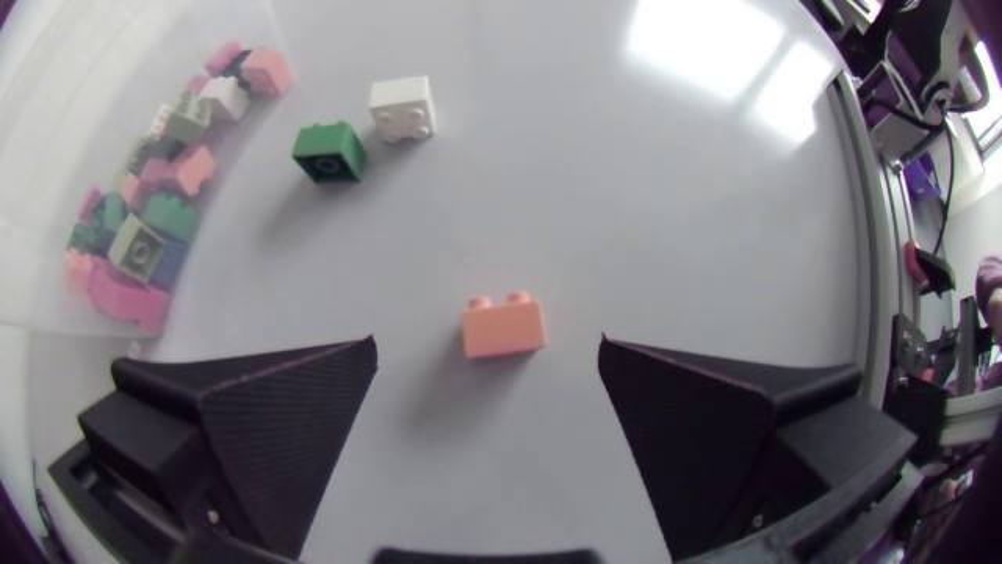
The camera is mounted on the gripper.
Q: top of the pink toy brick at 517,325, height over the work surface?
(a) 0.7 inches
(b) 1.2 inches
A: (b)
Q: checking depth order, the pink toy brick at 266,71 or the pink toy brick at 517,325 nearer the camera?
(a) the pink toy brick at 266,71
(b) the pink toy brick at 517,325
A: (b)
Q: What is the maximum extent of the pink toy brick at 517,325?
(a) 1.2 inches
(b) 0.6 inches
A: (a)
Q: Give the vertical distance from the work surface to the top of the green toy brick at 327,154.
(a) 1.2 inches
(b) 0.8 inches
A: (a)
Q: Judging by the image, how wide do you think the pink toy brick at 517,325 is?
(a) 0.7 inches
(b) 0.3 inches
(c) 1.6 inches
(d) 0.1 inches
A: (a)
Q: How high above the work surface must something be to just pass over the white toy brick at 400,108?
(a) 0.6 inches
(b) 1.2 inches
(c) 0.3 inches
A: (b)
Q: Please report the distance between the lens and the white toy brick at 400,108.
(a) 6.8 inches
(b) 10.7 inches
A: (a)
